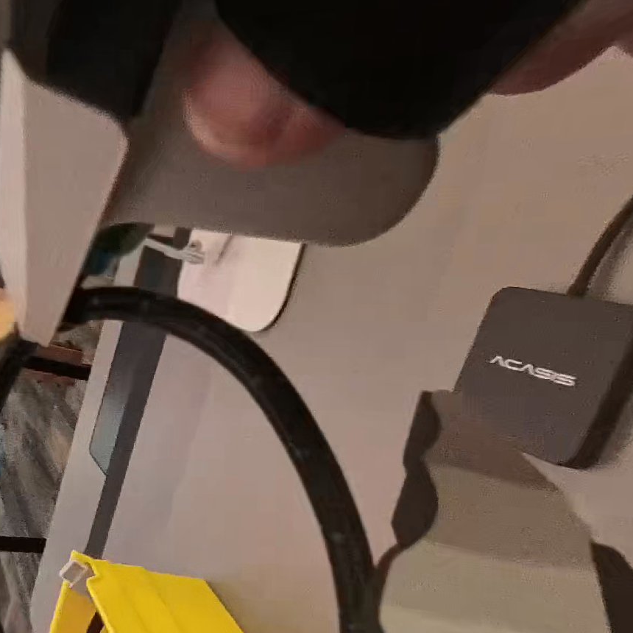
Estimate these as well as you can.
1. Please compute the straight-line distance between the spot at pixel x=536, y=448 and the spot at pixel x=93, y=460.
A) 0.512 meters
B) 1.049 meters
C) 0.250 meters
A) 0.512 meters
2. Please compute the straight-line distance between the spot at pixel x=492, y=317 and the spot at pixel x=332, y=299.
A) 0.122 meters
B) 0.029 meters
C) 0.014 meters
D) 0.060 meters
A) 0.122 meters
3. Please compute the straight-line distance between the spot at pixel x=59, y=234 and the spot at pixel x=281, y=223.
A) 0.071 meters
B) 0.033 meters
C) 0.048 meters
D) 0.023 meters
B) 0.033 meters
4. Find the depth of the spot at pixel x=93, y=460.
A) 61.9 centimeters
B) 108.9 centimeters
A) 61.9 centimeters
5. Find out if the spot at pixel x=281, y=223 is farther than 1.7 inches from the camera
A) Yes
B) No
A) Yes
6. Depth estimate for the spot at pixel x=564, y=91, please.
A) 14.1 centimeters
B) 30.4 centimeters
B) 30.4 centimeters
